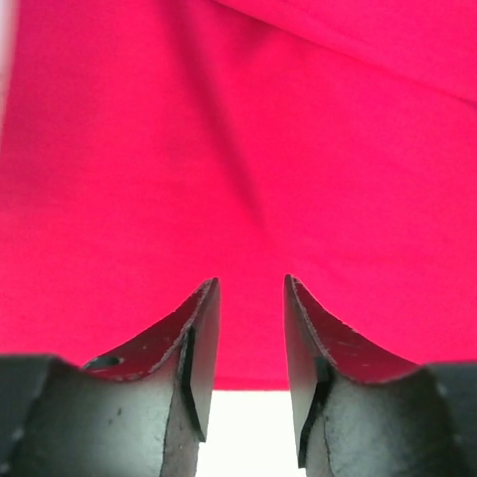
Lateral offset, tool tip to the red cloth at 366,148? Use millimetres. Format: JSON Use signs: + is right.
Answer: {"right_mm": 80}
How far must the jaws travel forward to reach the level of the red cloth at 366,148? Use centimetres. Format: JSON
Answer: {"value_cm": 14.1}
